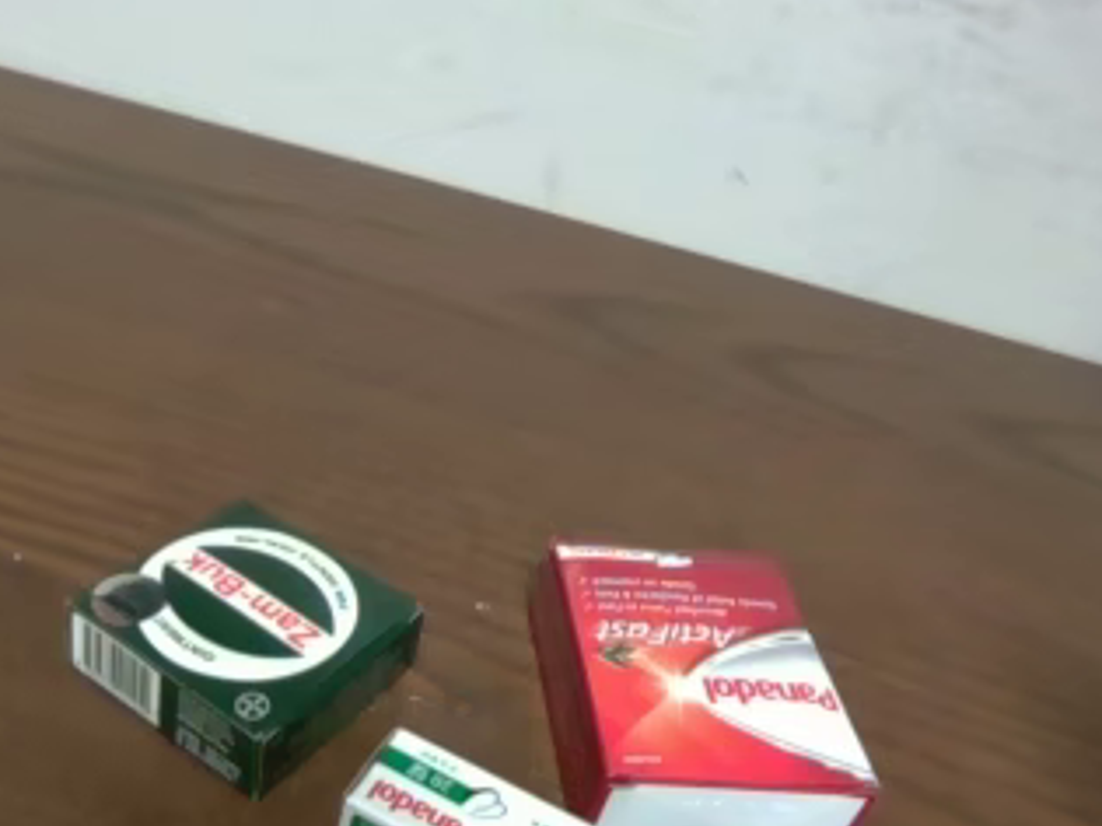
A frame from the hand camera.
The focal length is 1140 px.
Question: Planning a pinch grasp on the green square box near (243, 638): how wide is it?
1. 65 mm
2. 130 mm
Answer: 1

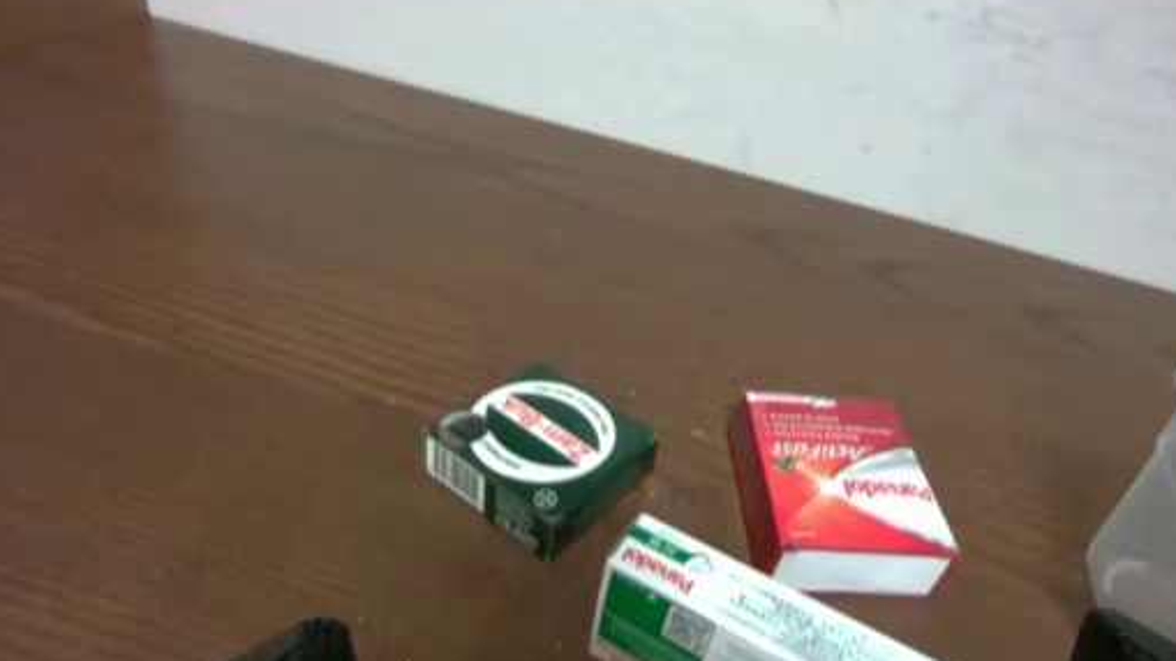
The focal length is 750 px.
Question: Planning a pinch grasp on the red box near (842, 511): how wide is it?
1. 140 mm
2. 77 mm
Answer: 2

